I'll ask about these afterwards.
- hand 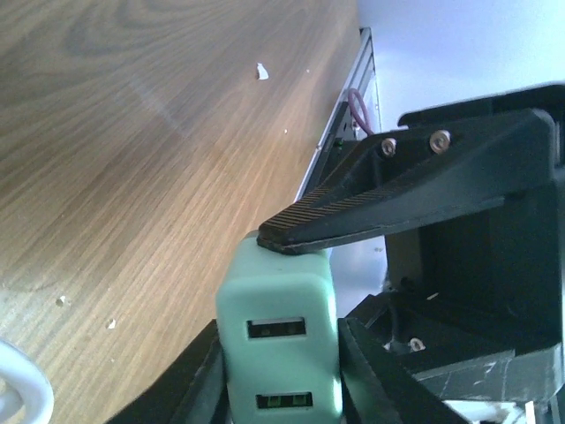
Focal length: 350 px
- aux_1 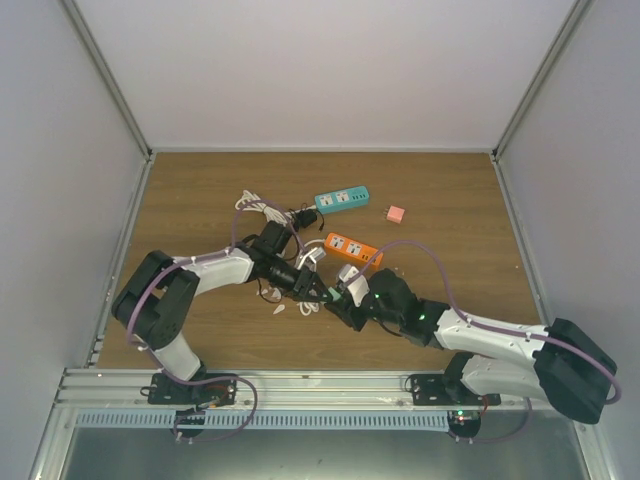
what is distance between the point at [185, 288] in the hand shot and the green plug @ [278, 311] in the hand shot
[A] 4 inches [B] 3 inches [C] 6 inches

C

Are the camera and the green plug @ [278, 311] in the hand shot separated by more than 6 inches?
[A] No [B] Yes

A

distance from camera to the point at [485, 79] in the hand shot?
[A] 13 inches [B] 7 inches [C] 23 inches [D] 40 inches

C

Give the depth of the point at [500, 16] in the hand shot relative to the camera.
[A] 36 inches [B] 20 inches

B

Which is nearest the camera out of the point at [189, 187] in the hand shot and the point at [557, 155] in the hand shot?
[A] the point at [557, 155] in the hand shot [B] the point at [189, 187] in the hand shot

A

